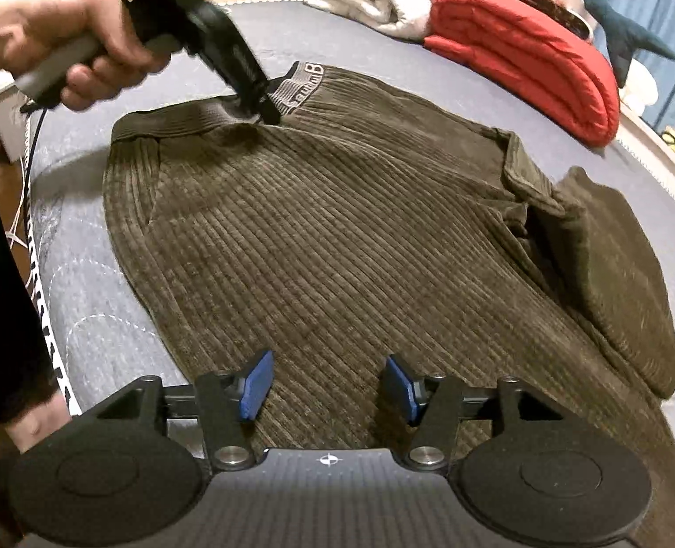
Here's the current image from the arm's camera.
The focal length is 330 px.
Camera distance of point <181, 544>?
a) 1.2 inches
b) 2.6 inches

a

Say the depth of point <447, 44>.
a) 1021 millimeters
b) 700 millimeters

b

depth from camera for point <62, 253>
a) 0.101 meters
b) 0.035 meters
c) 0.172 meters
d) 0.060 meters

c

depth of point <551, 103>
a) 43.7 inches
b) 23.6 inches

b

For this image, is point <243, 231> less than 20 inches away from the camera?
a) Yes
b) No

a

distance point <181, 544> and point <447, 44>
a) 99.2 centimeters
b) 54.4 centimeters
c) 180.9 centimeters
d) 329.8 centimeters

a

